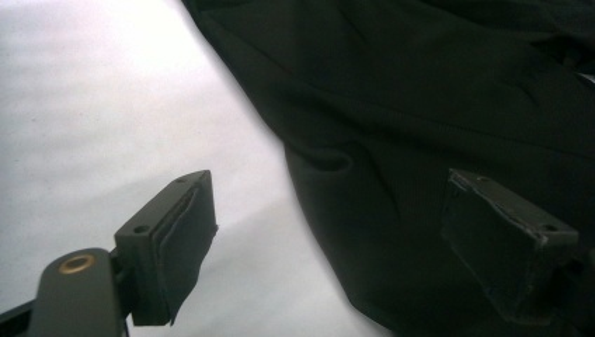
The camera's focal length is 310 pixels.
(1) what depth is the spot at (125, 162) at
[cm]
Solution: about 13.4 centimetres
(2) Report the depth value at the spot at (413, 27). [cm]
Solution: about 20.1 centimetres
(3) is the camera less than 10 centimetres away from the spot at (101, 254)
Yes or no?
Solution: yes
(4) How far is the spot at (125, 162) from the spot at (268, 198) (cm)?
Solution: about 6.5 centimetres
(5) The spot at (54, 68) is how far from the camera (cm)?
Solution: about 15.0 centimetres
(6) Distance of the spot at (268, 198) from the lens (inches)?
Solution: about 5.4 inches
